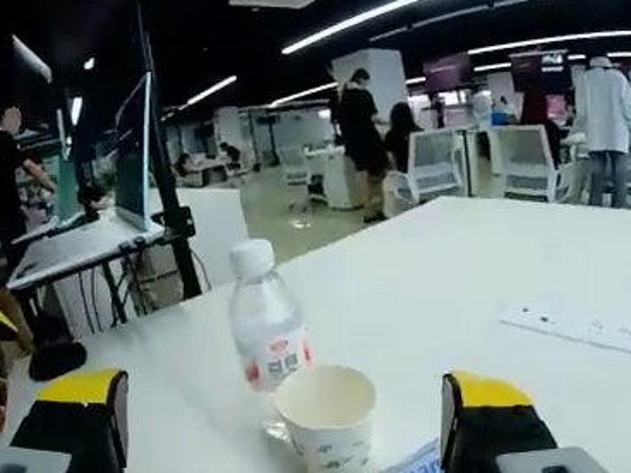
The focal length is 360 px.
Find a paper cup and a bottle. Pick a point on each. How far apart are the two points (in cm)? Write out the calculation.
Paper cup: pixel (323, 401), depth: about 22.5 cm
Bottle: pixel (266, 314), depth: about 25.6 cm
Gap in the image plane: about 6.9 cm
Depth gap = 25.6 - 22.5 = 3.1 cm
Distance = sqrt(gap in the image plane^2 + depth gap^2) = sqrt(6.9^2 + 3.1^2) = 7.6 cm
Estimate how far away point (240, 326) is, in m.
0.260
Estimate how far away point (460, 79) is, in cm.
301.1
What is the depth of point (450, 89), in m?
3.131
